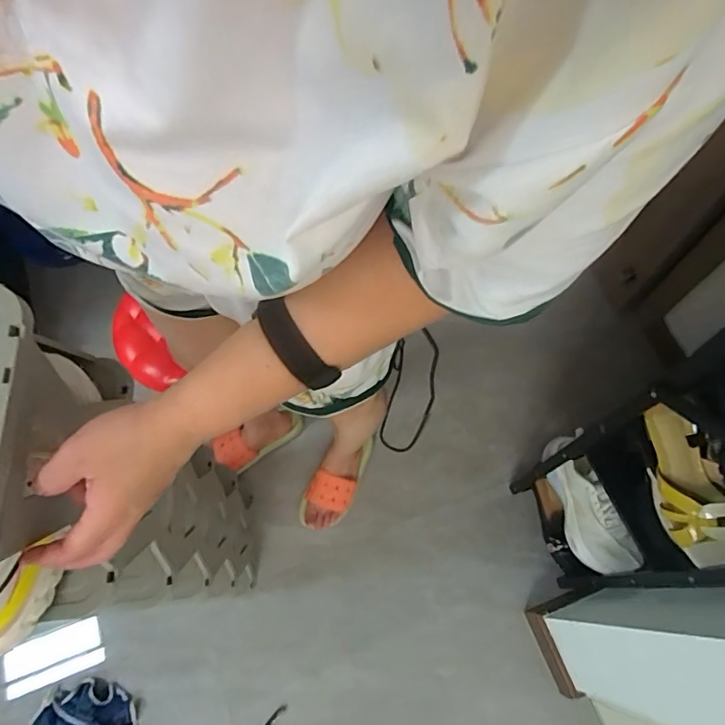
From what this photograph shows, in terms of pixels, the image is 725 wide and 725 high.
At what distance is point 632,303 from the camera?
53.62 inches

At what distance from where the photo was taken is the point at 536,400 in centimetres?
126.9

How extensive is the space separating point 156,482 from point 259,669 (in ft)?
2.881

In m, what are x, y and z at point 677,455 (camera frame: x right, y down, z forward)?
(0.402, 0.120, 0.649)

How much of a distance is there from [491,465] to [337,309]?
95.9cm

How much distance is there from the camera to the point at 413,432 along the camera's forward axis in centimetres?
119.9

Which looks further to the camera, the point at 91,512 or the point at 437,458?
the point at 437,458

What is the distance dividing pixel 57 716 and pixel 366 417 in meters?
0.840

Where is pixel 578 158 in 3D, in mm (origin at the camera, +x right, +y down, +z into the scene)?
(56, -53, 135)

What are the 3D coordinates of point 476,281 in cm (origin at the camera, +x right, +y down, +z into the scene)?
(5.9, -4.1, 26.5)

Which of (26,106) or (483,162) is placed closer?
(483,162)

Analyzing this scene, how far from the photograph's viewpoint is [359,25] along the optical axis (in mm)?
133

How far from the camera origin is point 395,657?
1.022 m

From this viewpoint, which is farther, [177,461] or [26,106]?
[177,461]

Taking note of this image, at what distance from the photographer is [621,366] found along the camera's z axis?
4.188 feet

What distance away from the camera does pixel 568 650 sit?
35.30 inches

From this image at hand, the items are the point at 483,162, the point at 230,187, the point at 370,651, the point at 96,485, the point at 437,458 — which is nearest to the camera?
the point at 483,162

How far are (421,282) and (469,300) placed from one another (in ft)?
0.090

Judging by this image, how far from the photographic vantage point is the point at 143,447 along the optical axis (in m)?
0.321

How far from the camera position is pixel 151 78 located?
0.165 metres

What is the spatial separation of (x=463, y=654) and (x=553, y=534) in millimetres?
307

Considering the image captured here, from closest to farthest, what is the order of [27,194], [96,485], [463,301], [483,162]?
[483,162]
[27,194]
[463,301]
[96,485]

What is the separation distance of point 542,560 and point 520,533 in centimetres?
6.9
